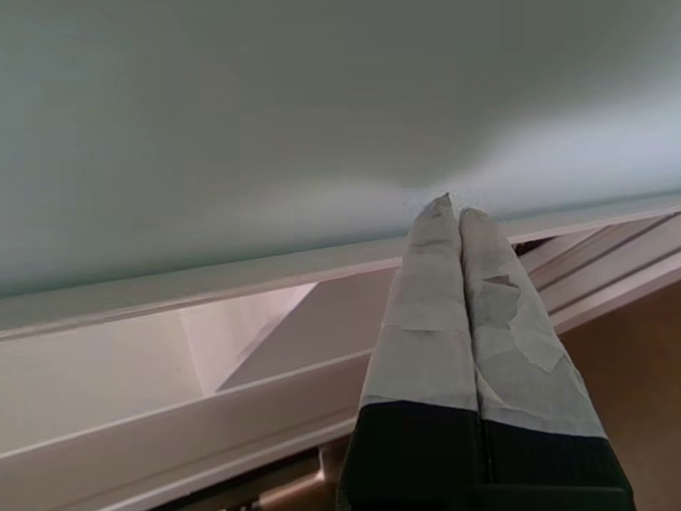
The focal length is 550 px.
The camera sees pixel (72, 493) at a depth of 0.796 m.
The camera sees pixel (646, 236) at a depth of 0.676 m.
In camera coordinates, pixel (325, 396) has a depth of 1.004 m.
